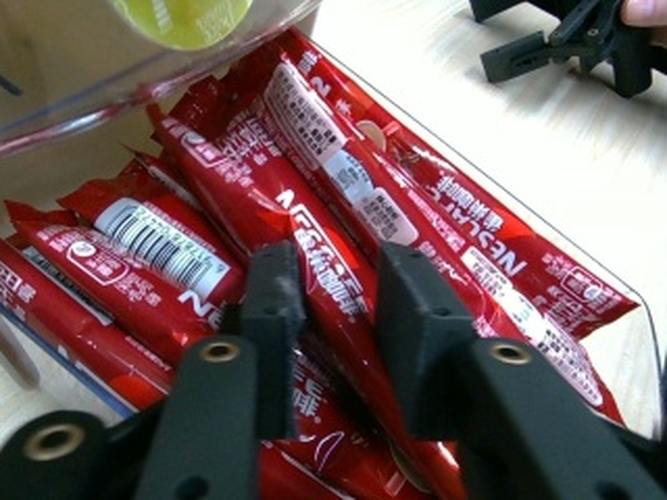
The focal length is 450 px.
I'm trying to figure out if the spot at pixel (144, 344) or the spot at pixel (332, 182) is closer to the camera. Which?
=> the spot at pixel (144, 344)
Depth estimate for the spot at pixel (628, 44), please.
=> 0.335 meters
What depth does the camera see the spot at pixel (451, 384) at?
=> 0.076 meters
Please report the distance between the lens and the spot at pixel (253, 96).
=> 0.126 meters
Work out how far the spot at pixel (438, 428) is from the camera's viewpoint.
=> 0.078 meters
Could you estimate how far the spot at pixel (311, 409) is from the camera?
=> 0.089 meters
The spot at pixel (451, 384) and the spot at pixel (253, 96): distance?
=> 0.092 meters
